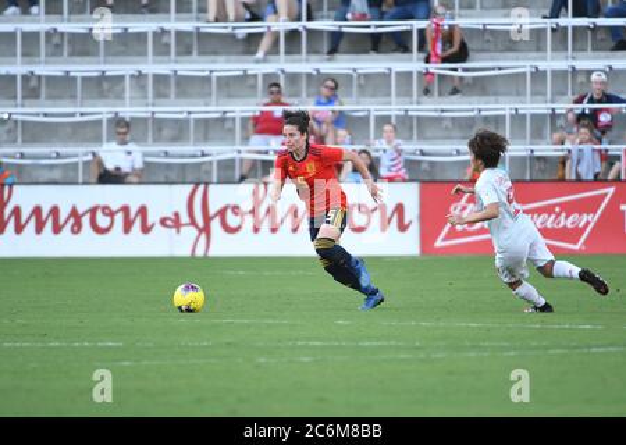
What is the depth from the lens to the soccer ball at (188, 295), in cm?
1396.1
